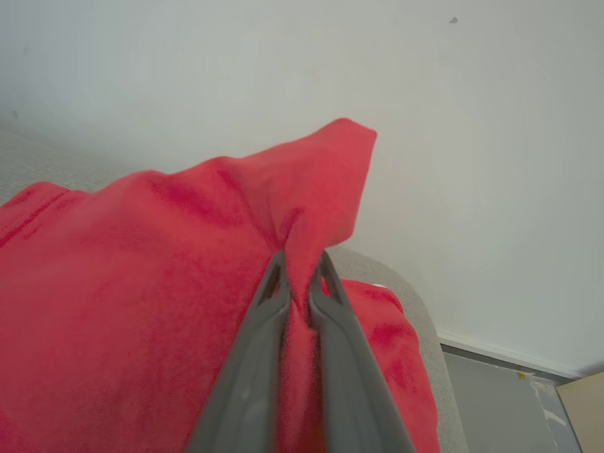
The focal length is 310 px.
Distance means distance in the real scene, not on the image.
(1) Tell me the distance between the spot at [246, 100] and the spot at [514, 170].
Solution: 33.2 cm
(2) How far into the scene is the spot at [514, 170], counting from the camera?
Solution: 37.4 cm
(3) Tell me the distance between the camera and the spot at [69, 130].
Solution: 39.2 cm
(4) I want to know how far the spot at [246, 100] is from the camera.
Solution: 35.1 cm
(5) Say the depth of the spot at [536, 204].
Solution: 40.3 cm
